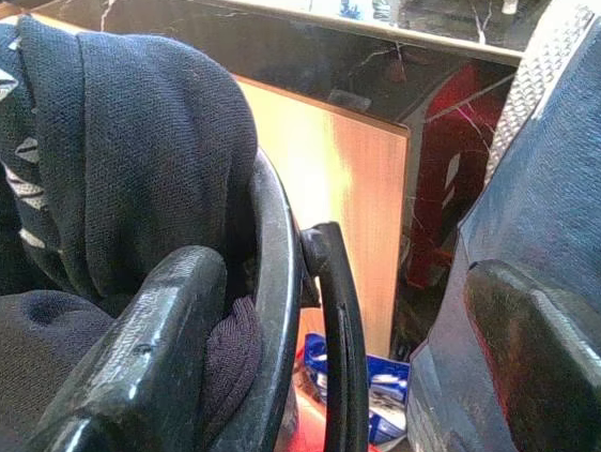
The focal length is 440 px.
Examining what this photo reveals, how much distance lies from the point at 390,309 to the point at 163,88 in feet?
2.158

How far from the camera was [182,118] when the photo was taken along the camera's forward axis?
0.127 m

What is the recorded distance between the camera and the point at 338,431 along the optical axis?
3.63 inches

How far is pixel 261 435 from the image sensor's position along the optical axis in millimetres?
71

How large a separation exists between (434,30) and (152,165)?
1.148 ft

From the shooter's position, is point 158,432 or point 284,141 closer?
point 158,432

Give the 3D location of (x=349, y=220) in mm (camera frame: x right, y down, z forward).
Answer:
(74, -9, 649)

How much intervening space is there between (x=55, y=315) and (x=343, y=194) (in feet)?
1.742

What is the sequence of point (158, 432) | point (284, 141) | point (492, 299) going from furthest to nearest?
1. point (284, 141)
2. point (492, 299)
3. point (158, 432)

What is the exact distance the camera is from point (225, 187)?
136mm

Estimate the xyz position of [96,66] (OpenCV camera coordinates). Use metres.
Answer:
(-0.055, -0.043, 0.118)

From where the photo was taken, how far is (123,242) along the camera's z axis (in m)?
0.124

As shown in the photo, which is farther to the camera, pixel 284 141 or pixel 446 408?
pixel 284 141

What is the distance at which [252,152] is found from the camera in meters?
0.142

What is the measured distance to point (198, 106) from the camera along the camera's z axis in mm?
132

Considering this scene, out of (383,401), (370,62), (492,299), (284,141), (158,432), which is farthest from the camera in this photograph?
(383,401)

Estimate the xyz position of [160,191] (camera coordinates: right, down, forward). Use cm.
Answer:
(-3.9, -1.0, 12.4)

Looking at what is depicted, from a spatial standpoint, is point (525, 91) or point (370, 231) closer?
point (525, 91)

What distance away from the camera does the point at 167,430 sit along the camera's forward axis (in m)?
0.061

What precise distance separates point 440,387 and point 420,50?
0.381 m

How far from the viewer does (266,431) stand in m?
0.072

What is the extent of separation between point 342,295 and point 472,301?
0.033 meters

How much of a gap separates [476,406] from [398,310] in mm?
305
